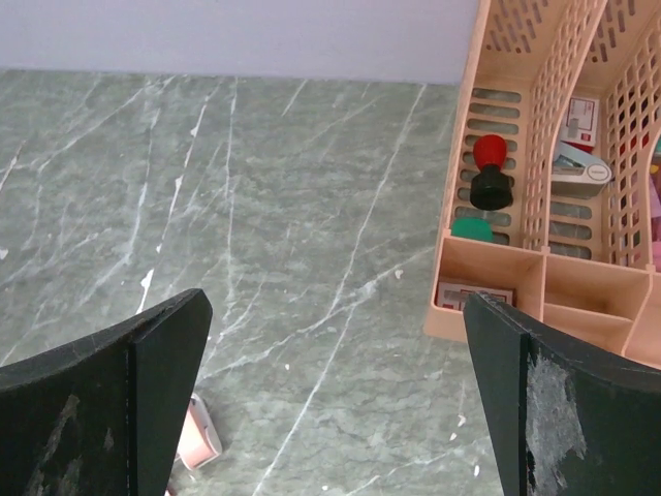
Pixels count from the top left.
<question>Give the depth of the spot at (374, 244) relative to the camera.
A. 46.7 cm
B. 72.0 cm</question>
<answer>A. 46.7 cm</answer>
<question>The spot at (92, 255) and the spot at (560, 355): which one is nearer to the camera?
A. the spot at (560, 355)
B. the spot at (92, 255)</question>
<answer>A. the spot at (560, 355)</answer>
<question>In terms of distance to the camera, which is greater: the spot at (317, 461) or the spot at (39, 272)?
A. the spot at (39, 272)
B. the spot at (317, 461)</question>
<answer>A. the spot at (39, 272)</answer>
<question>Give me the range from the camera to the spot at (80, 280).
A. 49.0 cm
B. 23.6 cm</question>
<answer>A. 49.0 cm</answer>
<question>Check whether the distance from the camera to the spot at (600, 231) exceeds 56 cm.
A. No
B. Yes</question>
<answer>A. No</answer>
